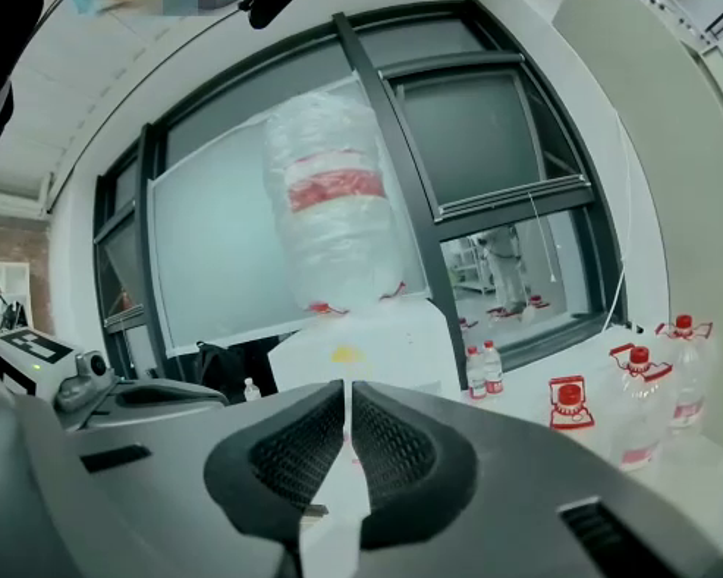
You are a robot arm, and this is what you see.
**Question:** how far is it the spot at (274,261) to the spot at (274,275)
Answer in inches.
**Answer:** Around 2.8 inches, point to point.

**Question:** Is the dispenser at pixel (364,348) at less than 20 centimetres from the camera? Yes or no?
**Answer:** no

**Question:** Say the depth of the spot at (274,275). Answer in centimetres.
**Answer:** Estimated at 115.2 centimetres.

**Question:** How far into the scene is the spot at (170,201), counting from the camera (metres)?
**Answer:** Around 1.232 metres.

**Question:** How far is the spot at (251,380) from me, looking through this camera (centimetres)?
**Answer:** Looks like 104.3 centimetres.

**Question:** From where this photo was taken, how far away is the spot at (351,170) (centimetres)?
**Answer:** Close to 39.3 centimetres.

